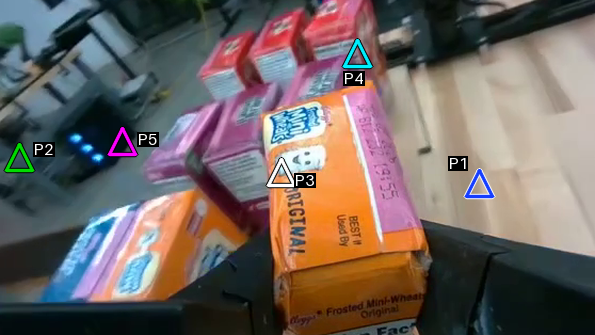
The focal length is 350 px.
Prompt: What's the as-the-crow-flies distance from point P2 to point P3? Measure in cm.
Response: 338.5

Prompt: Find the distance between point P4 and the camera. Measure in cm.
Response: 29.6

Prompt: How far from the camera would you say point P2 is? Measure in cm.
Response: 271.0

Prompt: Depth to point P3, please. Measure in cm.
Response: 9.0

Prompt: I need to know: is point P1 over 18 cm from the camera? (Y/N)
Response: Y

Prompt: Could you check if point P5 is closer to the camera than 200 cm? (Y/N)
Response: N

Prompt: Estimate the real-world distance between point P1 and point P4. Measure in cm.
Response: 25.6

